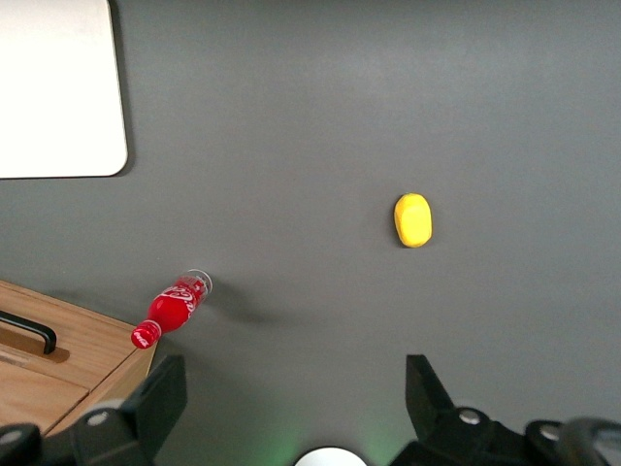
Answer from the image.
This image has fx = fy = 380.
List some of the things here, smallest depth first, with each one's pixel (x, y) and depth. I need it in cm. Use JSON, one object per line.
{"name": "red soda bottle", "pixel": [176, 304], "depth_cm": 49.7}
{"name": "wooden drawer cabinet", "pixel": [94, 359], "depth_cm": 51.6}
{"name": "white rectangular board", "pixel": [61, 115], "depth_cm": 55.7}

